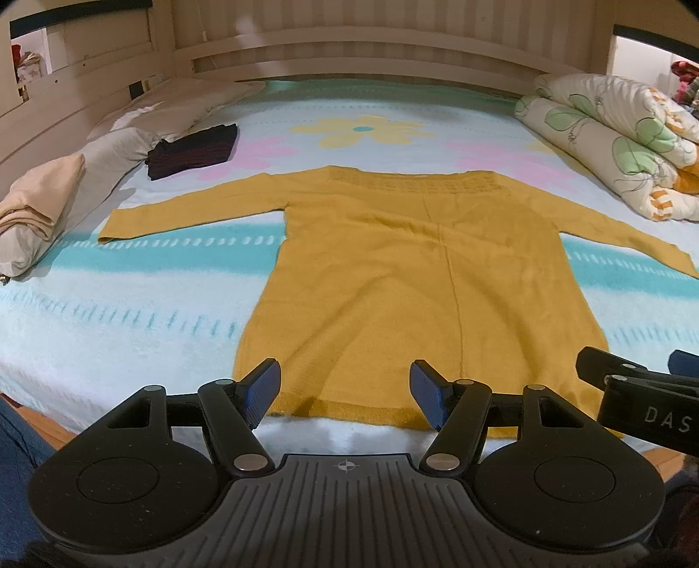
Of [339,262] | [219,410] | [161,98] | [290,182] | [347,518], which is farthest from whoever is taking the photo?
[161,98]

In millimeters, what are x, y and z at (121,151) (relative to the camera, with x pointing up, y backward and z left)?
(318, -534, 508)

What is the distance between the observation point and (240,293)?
31.8 centimetres

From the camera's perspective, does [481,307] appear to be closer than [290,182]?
Yes

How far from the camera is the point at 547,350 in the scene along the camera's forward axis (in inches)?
9.78

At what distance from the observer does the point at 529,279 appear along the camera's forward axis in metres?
0.317

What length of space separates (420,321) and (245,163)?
1.521 feet

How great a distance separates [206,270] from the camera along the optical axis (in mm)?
345

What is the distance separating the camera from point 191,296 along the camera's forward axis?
31.6 cm

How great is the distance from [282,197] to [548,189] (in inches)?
18.37

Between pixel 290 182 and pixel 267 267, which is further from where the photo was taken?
pixel 290 182

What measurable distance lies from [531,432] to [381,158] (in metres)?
0.555

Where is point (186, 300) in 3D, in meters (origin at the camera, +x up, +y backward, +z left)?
(-0.006, -0.313, 0.173)

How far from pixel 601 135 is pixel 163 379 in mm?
895

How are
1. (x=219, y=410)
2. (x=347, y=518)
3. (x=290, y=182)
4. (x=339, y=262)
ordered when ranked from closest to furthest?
(x=347, y=518), (x=219, y=410), (x=339, y=262), (x=290, y=182)

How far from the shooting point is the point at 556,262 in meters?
0.342

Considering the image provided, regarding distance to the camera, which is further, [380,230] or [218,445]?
[380,230]

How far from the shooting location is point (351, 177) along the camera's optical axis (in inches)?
19.20

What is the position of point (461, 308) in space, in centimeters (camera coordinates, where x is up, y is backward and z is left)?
(-1.3, -29.0, -10.3)

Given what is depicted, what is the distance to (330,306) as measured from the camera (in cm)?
29.7

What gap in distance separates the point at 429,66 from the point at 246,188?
91.3 centimetres

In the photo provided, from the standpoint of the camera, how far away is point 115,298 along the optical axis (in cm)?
31.7

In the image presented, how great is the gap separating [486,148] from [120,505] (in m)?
0.751
